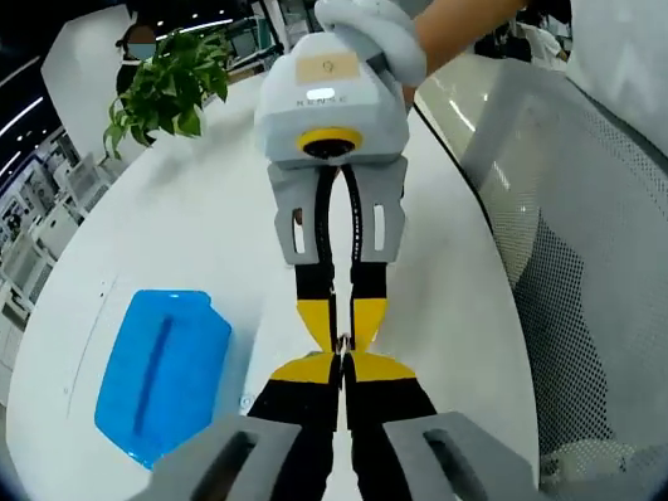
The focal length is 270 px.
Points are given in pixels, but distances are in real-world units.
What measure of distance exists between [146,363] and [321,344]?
219mm

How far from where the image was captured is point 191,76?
45.4cm

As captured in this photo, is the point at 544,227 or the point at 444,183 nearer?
the point at 544,227

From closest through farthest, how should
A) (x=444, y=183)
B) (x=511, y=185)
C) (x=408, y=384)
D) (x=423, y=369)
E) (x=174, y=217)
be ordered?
(x=408, y=384), (x=423, y=369), (x=511, y=185), (x=444, y=183), (x=174, y=217)

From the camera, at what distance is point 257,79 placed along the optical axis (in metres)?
1.273

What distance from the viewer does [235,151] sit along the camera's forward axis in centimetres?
54.0

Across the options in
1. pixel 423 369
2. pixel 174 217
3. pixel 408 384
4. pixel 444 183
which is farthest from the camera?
pixel 174 217

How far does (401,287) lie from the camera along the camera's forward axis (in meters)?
0.229

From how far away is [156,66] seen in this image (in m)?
0.430

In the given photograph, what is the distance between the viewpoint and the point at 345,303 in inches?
9.23

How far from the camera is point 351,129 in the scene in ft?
0.313

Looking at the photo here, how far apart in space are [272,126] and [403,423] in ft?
0.352

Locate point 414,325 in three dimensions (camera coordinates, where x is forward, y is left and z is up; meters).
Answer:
(0.204, -0.065, -0.062)

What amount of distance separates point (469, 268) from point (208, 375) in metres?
0.252

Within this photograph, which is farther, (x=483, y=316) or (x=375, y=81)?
(x=483, y=316)

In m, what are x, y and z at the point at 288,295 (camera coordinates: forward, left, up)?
(0.256, 0.044, -0.044)

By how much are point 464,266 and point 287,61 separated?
0.217 meters

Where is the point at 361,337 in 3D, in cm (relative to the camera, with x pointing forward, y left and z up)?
(16.2, -1.7, -5.6)

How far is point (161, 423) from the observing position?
0.179 metres

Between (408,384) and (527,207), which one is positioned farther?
(527,207)

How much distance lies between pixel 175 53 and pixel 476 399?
0.830 metres

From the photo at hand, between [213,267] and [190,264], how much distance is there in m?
0.045

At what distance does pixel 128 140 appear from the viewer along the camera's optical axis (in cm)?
204.7
